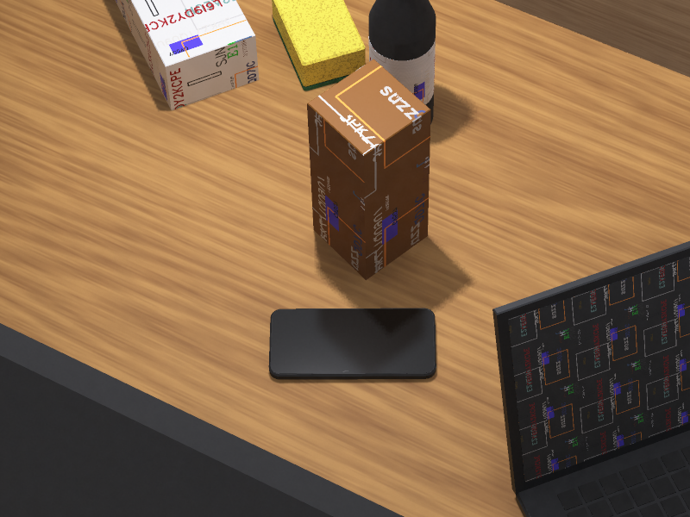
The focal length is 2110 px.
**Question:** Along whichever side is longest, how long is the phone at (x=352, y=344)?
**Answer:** about 0.14 metres

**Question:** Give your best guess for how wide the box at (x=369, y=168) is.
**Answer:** about 0.10 metres

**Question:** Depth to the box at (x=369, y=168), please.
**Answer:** about 1.75 metres

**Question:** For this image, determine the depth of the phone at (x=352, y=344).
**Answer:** about 1.84 metres

